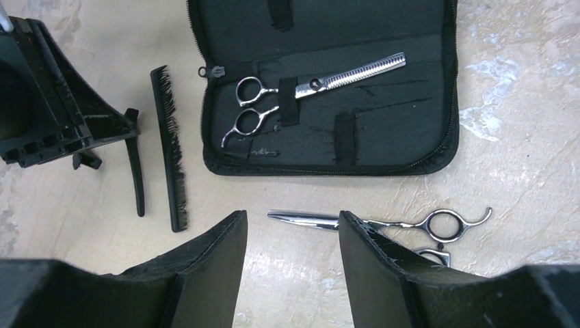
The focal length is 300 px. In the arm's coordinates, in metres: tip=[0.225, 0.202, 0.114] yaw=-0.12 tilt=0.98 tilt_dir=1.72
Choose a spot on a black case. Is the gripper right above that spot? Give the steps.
Black case: at (377, 128)
Where the gripper would land: (338, 214)
Offset right in the picture ≈ 0.034 m
Offset up in the picture ≈ 0.066 m
Picture right, in the arm's axes = (cos(yaw), sin(yaw)) = (cos(-0.12), sin(-0.12)) = (0.993, -0.120)
Picture up, in the arm's axes = (-sin(yaw), cos(yaw)) = (0.120, 0.993)
Move = offset right × picture right + offset up × picture up = 0.034 × (0.993, -0.120) + 0.066 × (0.120, 0.993) = (0.042, 0.061) m
New position = tip + move = (0.225, 0.202) + (0.042, 0.061) = (0.267, 0.263) m
Length of the move = √(0.042² + 0.061²) = 0.074 m
Lined up (within 0.02 m)? 0.074 ≥ 0.02, so no
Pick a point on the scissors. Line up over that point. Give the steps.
Scissors: at (321, 85)
Where the gripper would land: (338, 214)
Offset right in the picture ≈ -0.009 m
Offset up in the picture ≈ 0.105 m
Picture right, in the arm's axes = (cos(yaw), sin(yaw)) = (cos(-0.12), sin(-0.12)) = (0.993, -0.120)
Picture up, in the arm's axes = (-sin(yaw), cos(yaw)) = (0.120, 0.993)
Move = offset right × picture right + offset up × picture up = -0.009 × (0.993, -0.120) + 0.105 × (0.120, 0.993) = (0.004, 0.105) m
New position = tip + move = (0.225, 0.202) + (0.004, 0.105) = (0.229, 0.307) m
Length of the move = √(0.004² + 0.105²) = 0.105 m
Lined up before moving (within 0.02 m)? 0.105 ≥ 0.02, so no
